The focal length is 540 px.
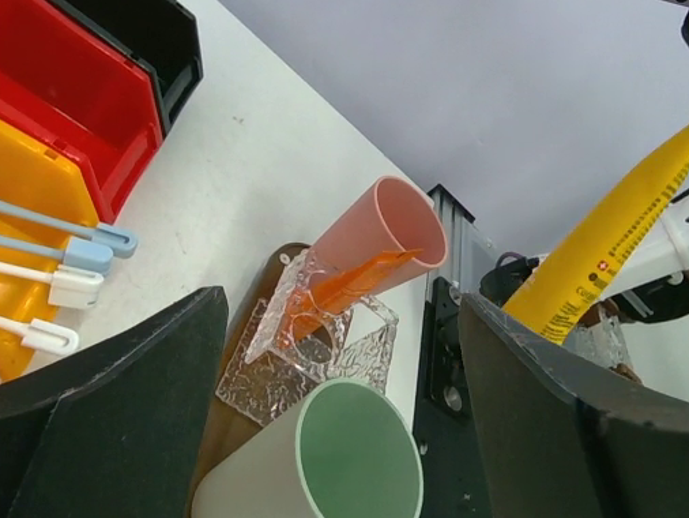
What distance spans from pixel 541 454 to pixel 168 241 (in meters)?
0.42

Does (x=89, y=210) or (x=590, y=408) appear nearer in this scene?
(x=590, y=408)

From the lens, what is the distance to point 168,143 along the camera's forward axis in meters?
0.51

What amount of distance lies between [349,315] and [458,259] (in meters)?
0.45

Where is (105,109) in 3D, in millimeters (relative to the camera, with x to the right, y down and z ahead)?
(-196, -122, 437)

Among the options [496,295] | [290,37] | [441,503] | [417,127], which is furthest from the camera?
[417,127]

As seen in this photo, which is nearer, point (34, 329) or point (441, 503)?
point (34, 329)

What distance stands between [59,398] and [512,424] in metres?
0.07

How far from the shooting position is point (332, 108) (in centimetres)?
78.0

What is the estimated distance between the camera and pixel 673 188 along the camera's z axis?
19.3cm

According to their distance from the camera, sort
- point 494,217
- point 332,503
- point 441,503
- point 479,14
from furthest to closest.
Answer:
point 494,217 > point 479,14 > point 441,503 > point 332,503

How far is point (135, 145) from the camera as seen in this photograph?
42.6 cm

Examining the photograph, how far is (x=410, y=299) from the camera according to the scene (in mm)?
674

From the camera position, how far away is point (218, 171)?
21.42 inches

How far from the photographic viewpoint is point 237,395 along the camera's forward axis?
39.2cm

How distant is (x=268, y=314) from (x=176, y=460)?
26.7 centimetres

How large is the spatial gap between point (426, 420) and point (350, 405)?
29.0 cm

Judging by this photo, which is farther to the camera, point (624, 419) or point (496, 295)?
point (496, 295)

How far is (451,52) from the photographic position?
0.74 meters

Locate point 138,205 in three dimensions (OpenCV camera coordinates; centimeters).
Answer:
(-17.4, -4.6, 45.4)

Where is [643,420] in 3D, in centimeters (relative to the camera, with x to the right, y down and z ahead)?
(3.5, 1.9, 6.2)

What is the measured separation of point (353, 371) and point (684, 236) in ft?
1.13

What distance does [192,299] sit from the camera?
134 mm
